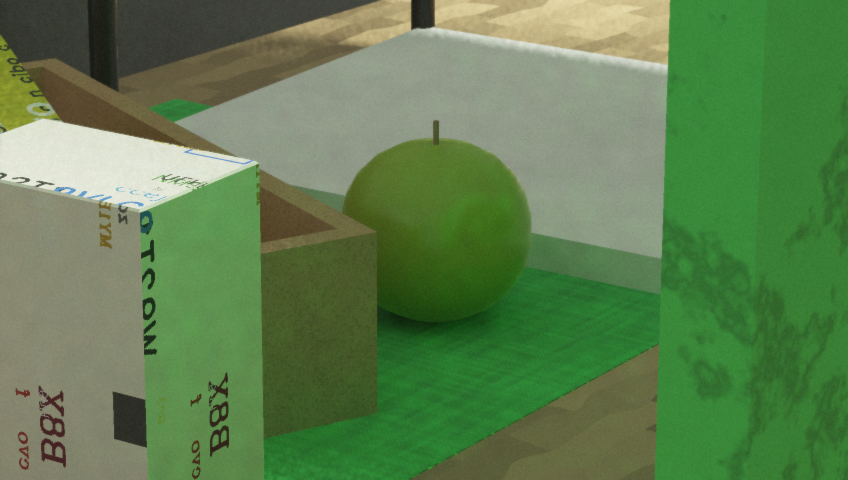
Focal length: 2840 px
Measured from the camera, the closer of the spot at pixel (697, 331) and the spot at pixel (195, 39) is the spot at pixel (697, 331).
In this image, the depth of the spot at pixel (276, 43) is roughly 1658 mm.
In this image, the depth of the spot at pixel (372, 218) is roughly 1179 mm.
The range from the camera to the spot at pixel (296, 409) is 1093 mm.
The image puts the spot at pixel (99, 251) at a depth of 871 mm.
Going straight from the spot at pixel (276, 43) to the spot at pixel (697, 331) covers 1150 mm.
